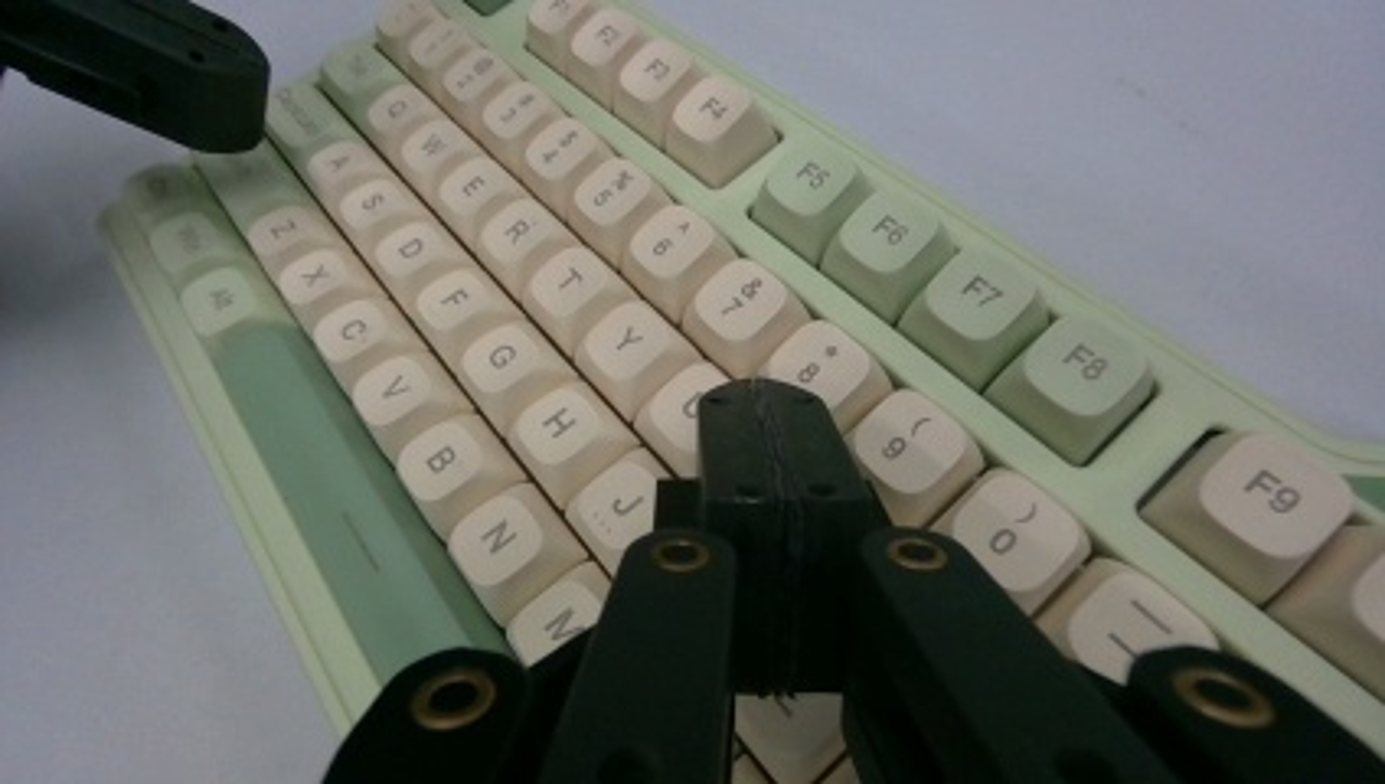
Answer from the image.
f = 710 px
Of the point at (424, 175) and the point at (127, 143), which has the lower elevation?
the point at (127, 143)
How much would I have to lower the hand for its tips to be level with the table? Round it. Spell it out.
three centimetres
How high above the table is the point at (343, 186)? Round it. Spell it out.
three centimetres
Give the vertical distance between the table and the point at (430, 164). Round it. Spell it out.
three centimetres
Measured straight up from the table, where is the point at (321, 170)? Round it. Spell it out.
three centimetres
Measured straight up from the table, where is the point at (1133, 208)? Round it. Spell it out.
zero centimetres
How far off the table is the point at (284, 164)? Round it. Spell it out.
three centimetres
